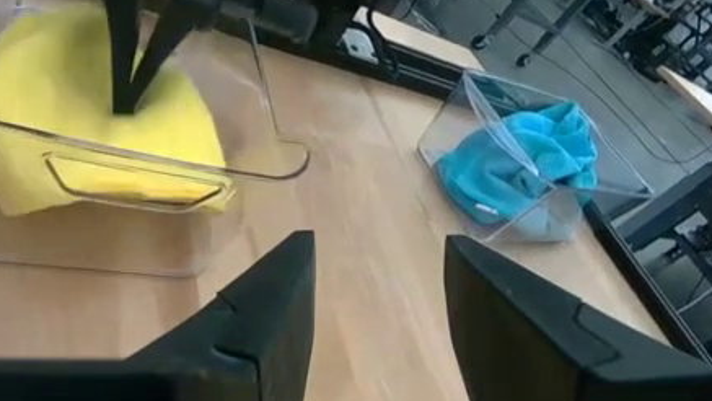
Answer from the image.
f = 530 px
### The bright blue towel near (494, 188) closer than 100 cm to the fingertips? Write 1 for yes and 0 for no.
1

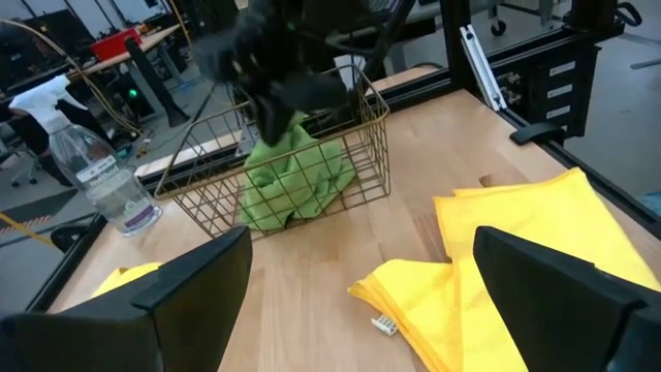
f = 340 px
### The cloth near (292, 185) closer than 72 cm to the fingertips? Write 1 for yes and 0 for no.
1

